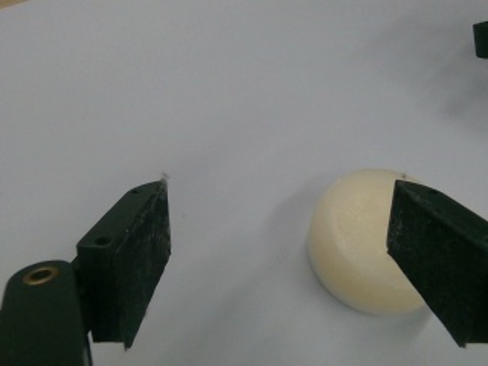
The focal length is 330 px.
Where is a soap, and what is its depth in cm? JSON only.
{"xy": [359, 273], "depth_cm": 13.6}
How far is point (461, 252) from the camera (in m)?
0.072
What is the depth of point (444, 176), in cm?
20.7
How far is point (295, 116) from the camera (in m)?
0.236
